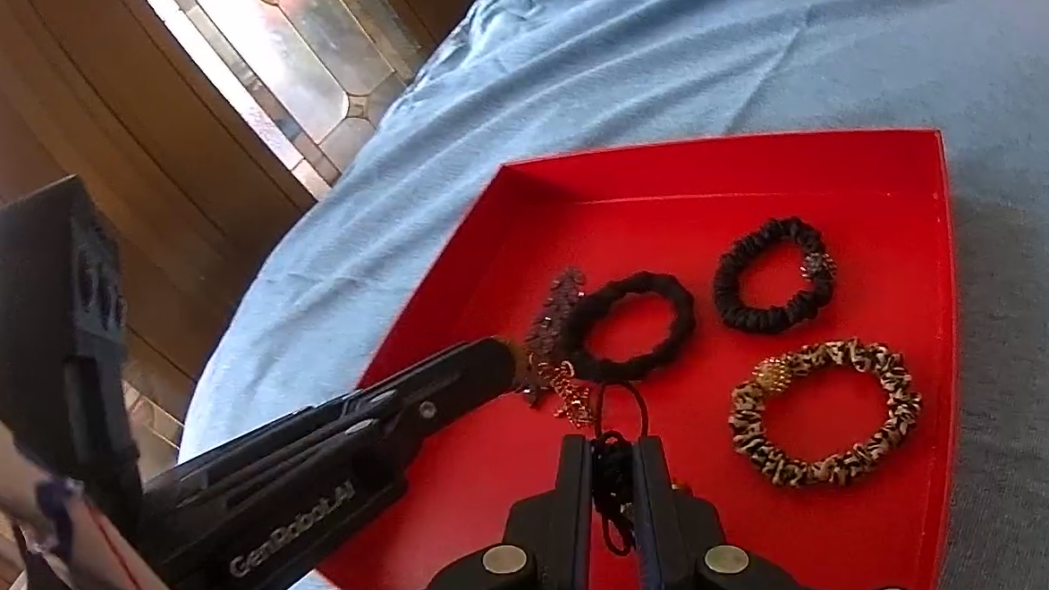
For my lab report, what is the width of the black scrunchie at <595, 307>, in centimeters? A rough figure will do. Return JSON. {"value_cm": 6}
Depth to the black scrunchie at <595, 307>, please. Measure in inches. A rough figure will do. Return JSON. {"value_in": 10}
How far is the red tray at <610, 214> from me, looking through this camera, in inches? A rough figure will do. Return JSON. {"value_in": 11}
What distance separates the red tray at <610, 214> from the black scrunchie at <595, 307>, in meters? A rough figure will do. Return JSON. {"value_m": 0.07}
